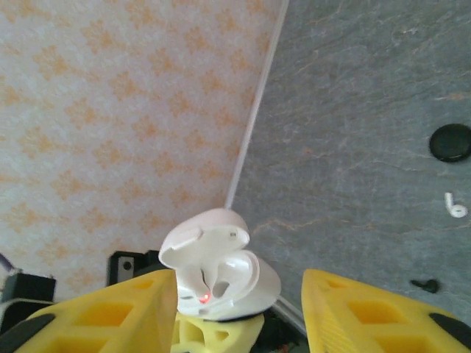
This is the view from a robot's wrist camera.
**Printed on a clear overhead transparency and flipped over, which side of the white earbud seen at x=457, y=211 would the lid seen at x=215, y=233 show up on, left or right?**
right

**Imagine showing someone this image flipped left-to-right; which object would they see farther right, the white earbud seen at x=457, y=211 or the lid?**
the lid

